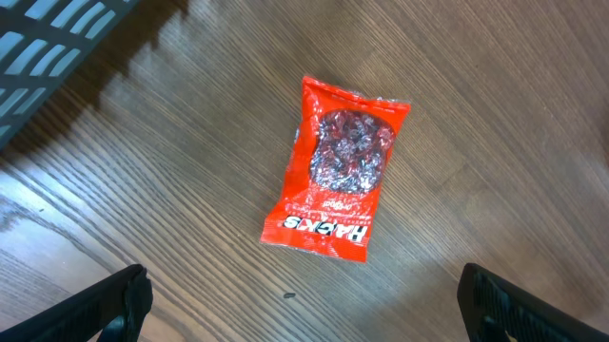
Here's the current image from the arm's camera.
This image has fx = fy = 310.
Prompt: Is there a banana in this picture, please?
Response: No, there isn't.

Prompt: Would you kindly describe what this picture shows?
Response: A small red packet with a dark, shiny center lies on a brown wood-grain surface, with part of a slotted gray basket at the upper left and dark gripper fingers at the bottom corners.

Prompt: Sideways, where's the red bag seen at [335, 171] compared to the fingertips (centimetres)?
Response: 2.7 cm to the right, approximately.

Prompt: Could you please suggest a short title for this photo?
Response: Small packet on a wooden surface

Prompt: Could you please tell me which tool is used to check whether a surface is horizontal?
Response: A spirit level

